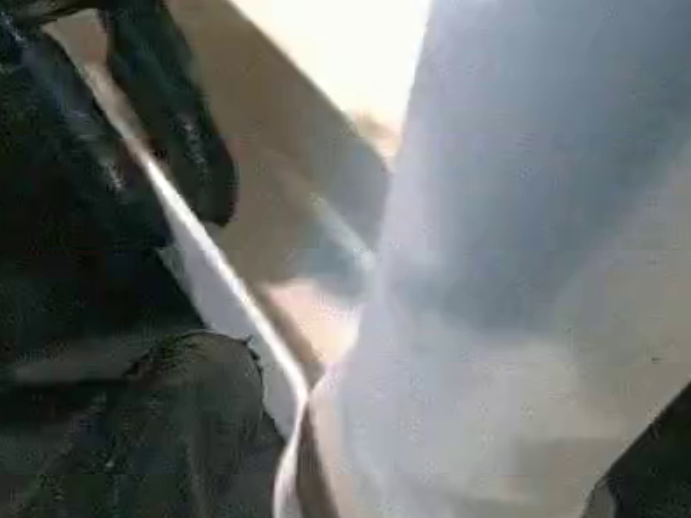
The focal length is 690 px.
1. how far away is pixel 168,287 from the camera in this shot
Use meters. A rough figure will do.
0.21 meters
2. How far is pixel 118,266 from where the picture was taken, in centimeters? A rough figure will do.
21 centimeters
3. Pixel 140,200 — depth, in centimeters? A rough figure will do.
18 centimeters
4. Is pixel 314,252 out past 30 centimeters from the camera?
no
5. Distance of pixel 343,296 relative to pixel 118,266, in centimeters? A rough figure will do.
7 centimeters
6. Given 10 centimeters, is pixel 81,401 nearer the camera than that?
no
